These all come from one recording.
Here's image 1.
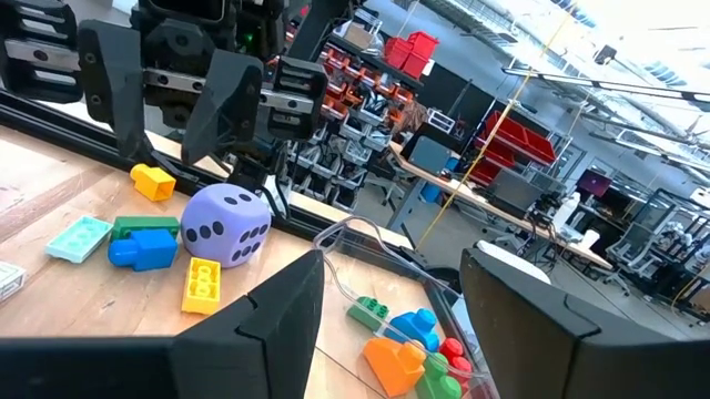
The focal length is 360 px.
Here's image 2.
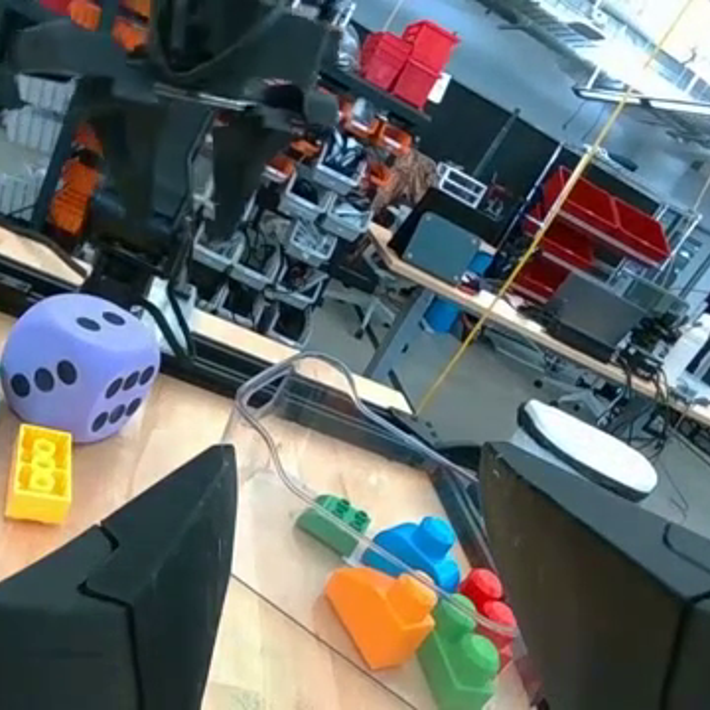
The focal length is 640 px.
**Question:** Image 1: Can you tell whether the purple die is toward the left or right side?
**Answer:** left

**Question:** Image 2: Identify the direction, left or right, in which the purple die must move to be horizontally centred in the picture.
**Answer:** right

